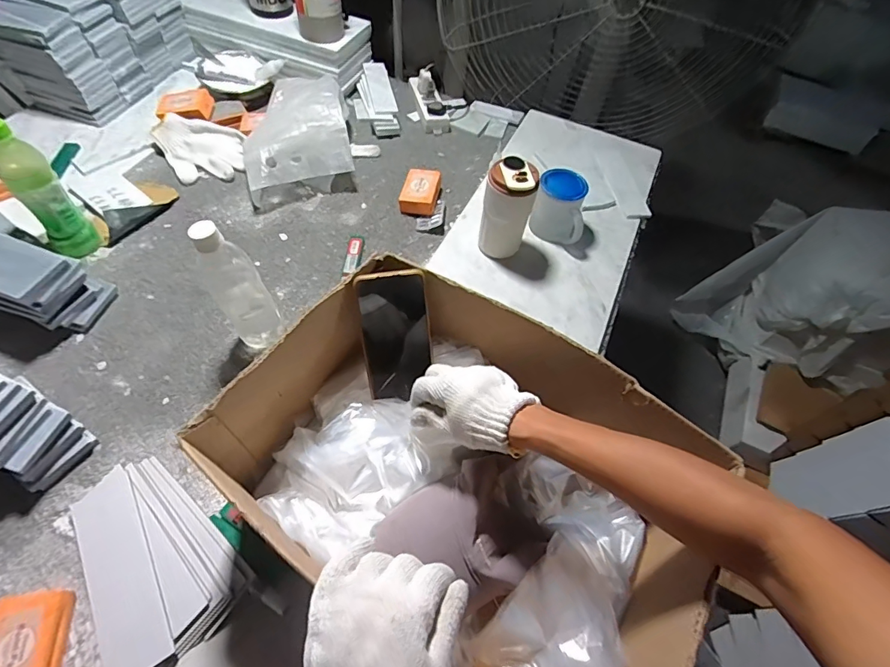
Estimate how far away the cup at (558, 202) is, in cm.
80.2
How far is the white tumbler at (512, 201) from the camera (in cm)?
74.1
